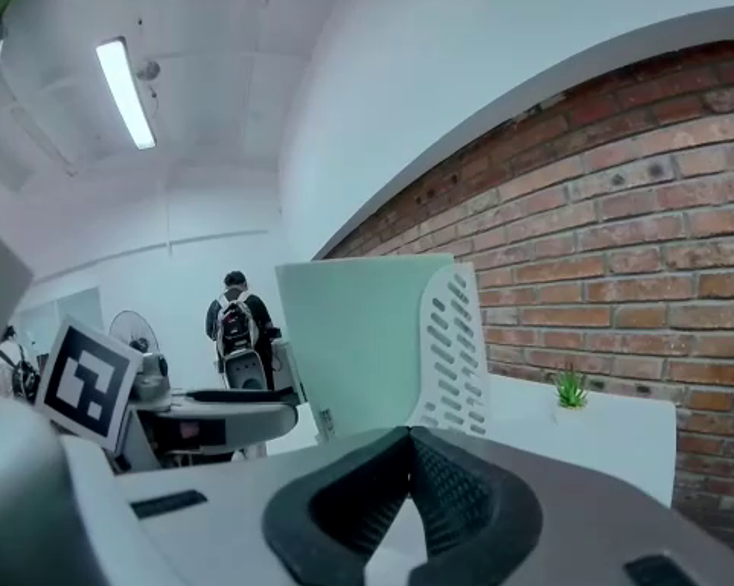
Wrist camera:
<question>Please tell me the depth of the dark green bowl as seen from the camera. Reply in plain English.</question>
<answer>This photo doesn't show any dark green bowl.</answer>
